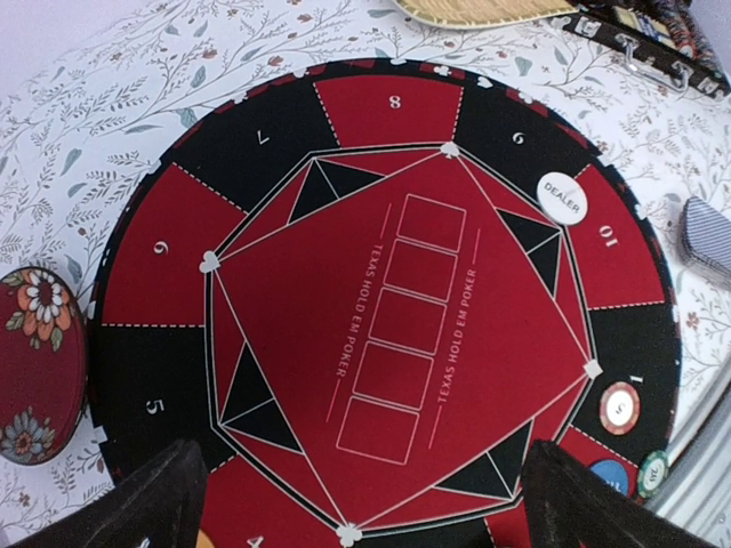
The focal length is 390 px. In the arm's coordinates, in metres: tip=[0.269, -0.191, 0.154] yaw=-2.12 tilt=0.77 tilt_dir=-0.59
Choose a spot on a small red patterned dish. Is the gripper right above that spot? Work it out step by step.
Small red patterned dish: at (41, 322)
Going straight down, the gripper lands at: (354, 424)
Offset right in the image ≈ -0.252 m
Offset up in the image ≈ 0.053 m
Image right, in the arm's axes = (cos(yaw), sin(yaw)) = (cos(-2.12), sin(-2.12)) = (-0.522, -0.853)
Image up, in the arm's axes = (-sin(yaw), cos(yaw)) = (0.853, -0.522)
Move = offset right × image right + offset up × image up = -0.252 × (-0.522, -0.853) + 0.053 × (0.853, -0.522) = (0.177, 0.187) m
New position = tip + move = (0.269, -0.191) + (0.177, 0.187) = (0.446, -0.004) m
Length of the move = √(0.177² + 0.187²) = 0.257 m
Lined up (within 0.02 m)? 0.257 ≥ 0.02, so no
